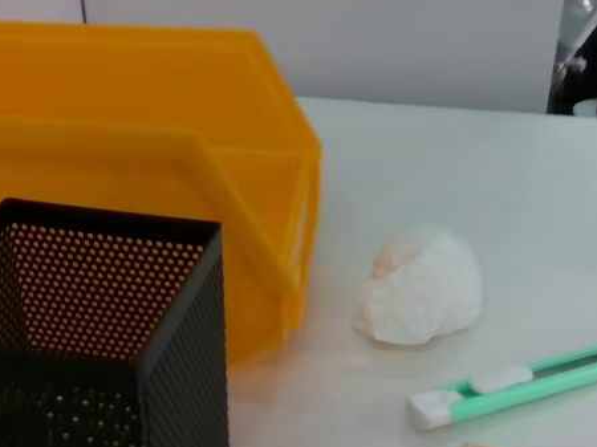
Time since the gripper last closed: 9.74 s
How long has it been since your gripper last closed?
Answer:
9.74 seconds
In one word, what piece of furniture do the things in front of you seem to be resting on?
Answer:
Table
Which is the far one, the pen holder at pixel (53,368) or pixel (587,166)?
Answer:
pixel (587,166)
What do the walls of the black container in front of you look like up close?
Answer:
They are a mesh covered in many small holes.
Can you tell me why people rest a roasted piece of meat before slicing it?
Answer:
To keep its juices in
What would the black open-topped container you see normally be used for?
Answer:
Holding pens and small items
